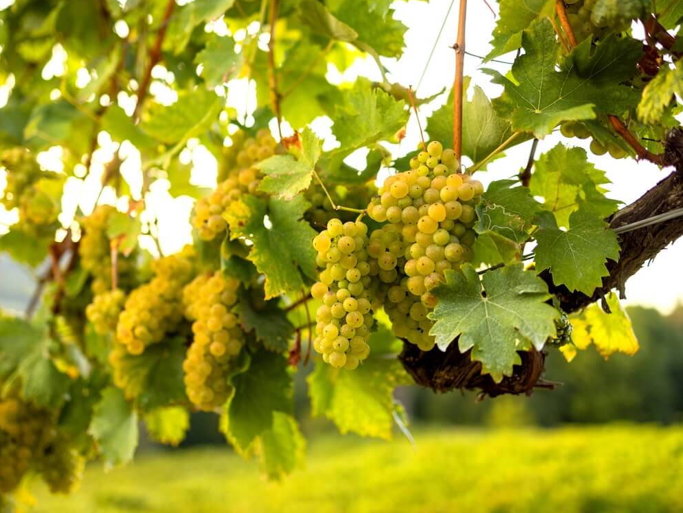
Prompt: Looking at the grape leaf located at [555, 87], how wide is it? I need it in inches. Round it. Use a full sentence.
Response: For the grape leaf located at [555, 87], the width is 5 in.

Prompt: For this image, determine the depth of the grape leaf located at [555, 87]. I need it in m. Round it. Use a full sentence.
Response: The estimated depth of the grape leaf located at [555, 87] from the camera is 0.83 m.

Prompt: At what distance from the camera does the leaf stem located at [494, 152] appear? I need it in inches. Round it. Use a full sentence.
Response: From where the picture was taken, the leaf stem located at [494, 152] is about 33 in away.

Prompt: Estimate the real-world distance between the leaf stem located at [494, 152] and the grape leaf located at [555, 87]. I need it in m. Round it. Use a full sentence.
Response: A string stretched from the leaf stem located at [494, 152] to the grape leaf located at [555, 87] would measure 0.07 m.

